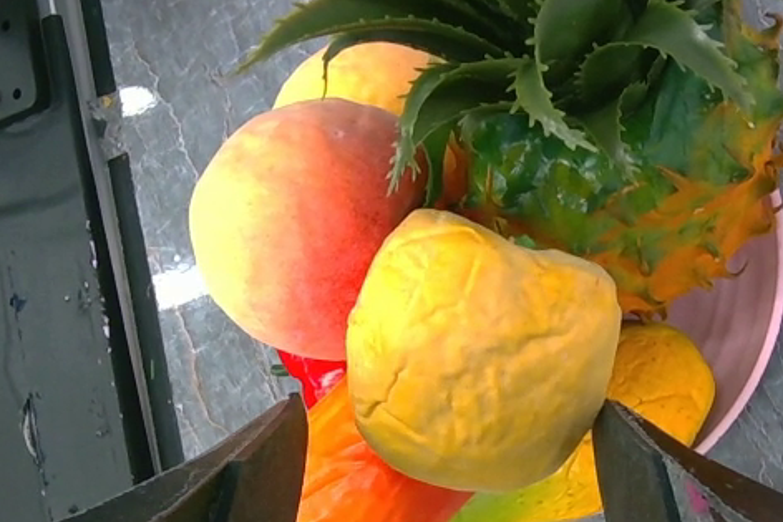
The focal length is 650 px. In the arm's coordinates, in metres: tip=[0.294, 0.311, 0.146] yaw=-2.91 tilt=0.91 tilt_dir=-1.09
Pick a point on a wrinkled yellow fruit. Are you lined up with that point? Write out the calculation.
Wrinkled yellow fruit: pixel (478, 343)
Going straight down, the gripper lands at: (450, 418)
Gap right in the picture ≈ 0.012 m
Gap up in the picture ≈ 0.018 m
Picture right, in the arm's axes = (cos(yaw), sin(yaw)) = (cos(-2.91), sin(-2.91)) = (-0.973, -0.230)
Picture up, in the arm's axes = (-sin(yaw), cos(yaw)) = (0.230, -0.973)
Move = gap right × picture right + gap up × picture up = 0.012 × (-0.973, -0.230) + 0.018 × (0.230, -0.973) = (-0.008, -0.020) m
Goal = tip + move = (0.294, 0.311) + (-0.008, -0.020) = (0.286, 0.291) m
Distance to move = √((-0.008)² + (-0.020)²) = 0.022 m
Lined up (within 0.02 m)? 0.022 ≥ 0.02, so no
